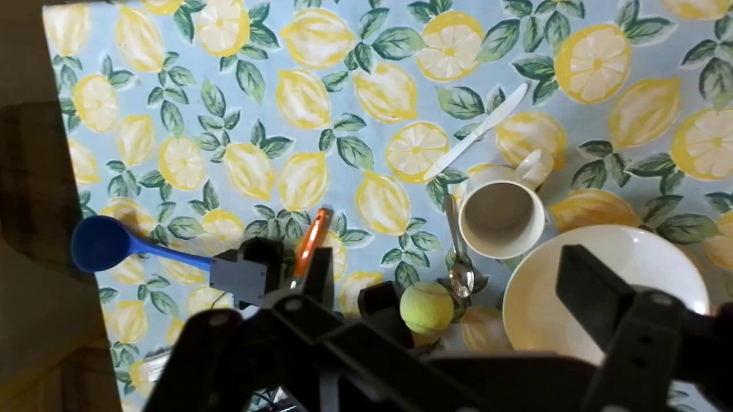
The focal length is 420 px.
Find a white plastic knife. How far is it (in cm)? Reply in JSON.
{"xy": [477, 133], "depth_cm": 49.2}
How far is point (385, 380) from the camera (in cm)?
8.0
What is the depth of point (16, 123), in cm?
102.9
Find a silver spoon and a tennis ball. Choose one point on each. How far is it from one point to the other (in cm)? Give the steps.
Silver spoon: at (462, 276), depth ≈ 52.3 cm
Tennis ball: at (426, 308), depth ≈ 49.8 cm
Gap in the image plane ≈ 5.9 cm
Depth gap = 52.3 - 49.8 = 2.5 cm
Straight-line distance = √(gap in the image plane² + depth gap²) = √(5.9² + 2.5²) = 6.4 cm
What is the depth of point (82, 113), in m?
0.612
